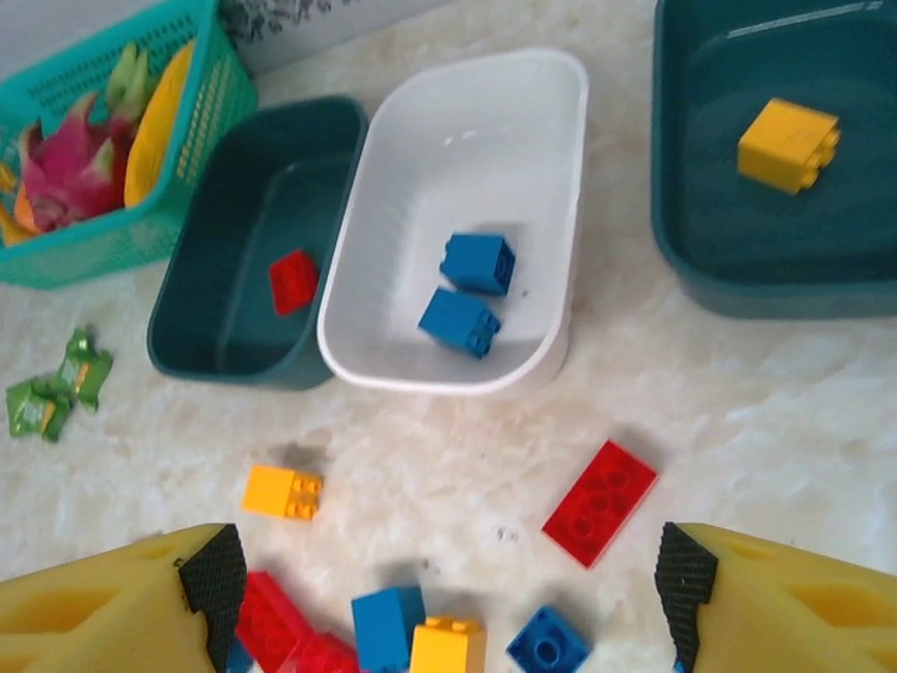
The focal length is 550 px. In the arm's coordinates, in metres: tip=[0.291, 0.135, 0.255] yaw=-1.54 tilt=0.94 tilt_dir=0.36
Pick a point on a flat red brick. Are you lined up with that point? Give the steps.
Flat red brick: at (601, 502)
Spot straight below the gripper: (634, 574)
Gap right in the image ~ -0.010 m
Gap up in the image ~ 0.036 m
Image right, in the arm's axes = (cos(yaw), sin(yaw)) = (cos(-1.54), sin(-1.54)) = (0.031, -1.000)
Image up, in the arm's axes = (-sin(yaw), cos(yaw)) = (1.000, 0.031)
Move = gap right * image right + gap up * image up = -0.010 * (0.031, -1.000) + 0.036 * (1.000, 0.031) = (0.036, 0.011) m
New position = tip + move = (0.291, 0.135) + (0.036, 0.011) = (0.327, 0.146) m
Distance to move = sqrt(0.036**2 + 0.011**2) = 0.038 m
Lined up (within 0.02 m)? 0.038 >= 0.02, so no
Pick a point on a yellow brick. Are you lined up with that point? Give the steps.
Yellow brick: at (282, 491)
Spot straight below the gripper: (634, 574)
Gap right in the image ~ -0.216 m
Gap up in the image ~ 0.055 m
Image right, in the arm's axes = (cos(yaw), sin(yaw)) = (cos(-1.54), sin(-1.54)) = (0.031, -1.000)
Image up, in the arm's axes = (-sin(yaw), cos(yaw)) = (1.000, 0.031)
Move = gap right * image right + gap up * image up = -0.216 * (0.031, -1.000) + 0.055 * (1.000, 0.031) = (0.048, 0.218) m
New position = tip + move = (0.291, 0.135) + (0.048, 0.218) = (0.339, 0.353) m
Distance to move = sqrt(0.048**2 + 0.218**2) = 0.223 m
Lined up (within 0.02 m)? 0.223 >= 0.02, so no
